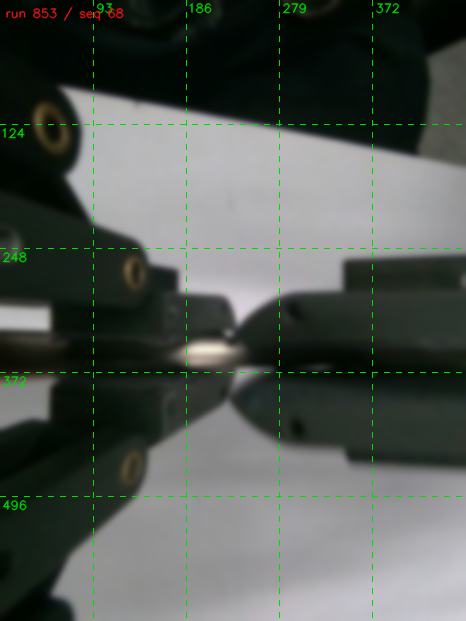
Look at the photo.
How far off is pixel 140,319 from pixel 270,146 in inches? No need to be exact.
4 inches.
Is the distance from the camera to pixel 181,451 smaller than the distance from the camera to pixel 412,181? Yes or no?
Yes.
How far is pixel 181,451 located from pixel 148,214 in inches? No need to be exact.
3 inches.
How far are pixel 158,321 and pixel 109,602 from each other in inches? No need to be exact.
4 inches.
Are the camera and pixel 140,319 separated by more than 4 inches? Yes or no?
No.
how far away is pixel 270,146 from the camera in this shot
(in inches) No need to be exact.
6 inches.
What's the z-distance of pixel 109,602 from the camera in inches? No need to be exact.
5 inches.
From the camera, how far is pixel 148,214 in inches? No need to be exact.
6 inches.
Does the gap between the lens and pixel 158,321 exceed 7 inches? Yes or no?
No.
